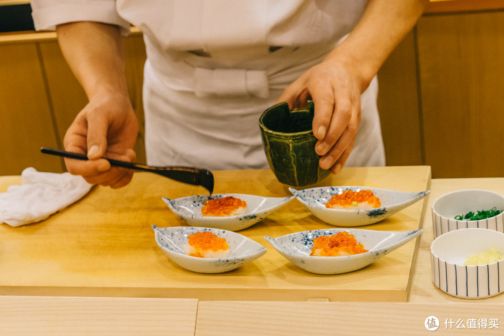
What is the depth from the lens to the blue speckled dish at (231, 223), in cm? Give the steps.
Edges: (161, 198), (293, 198)
Actual span across the view ≈ 16.9 cm
Span in the image = 293 − 161 = 132 px
Focal length ≈ 1060 px
Distance from the camera = focal length × actual span / span in the image = 1060 × 16.9 / 132 = 135.7 cm
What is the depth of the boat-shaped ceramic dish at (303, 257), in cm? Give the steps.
Edges: (263, 236), (417, 236)
Actual span across the view ≈ 17.8 cm
Span in the image = 417 − 263 = 154 px
Distance from the camera = focal length × actual span / span in the image = 1060 × 17.8 / 154 = 122.5 cm
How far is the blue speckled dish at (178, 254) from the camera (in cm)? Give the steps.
Edges: (156, 242), (267, 250)
Actual span across the view ≈ 13.3 cm
Span in the image = √((267 − 156)² + (250 − 242)²) = 111 px
Distance from the camera = focal length × actual span / span in the image = 1060 × 13.3 / 111 = 127.0 cm
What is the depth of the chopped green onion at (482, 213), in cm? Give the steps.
Edges: (455, 219), (503, 210)
Actual span across the view ≈ 5.9 cm
Span in the image = √((503 − 455)² + (219 − 210)²) = 49 px
Distance from the camera = focal length × actual span / span in the image = 1060 × 5.9 / 49 = 127.6 cm
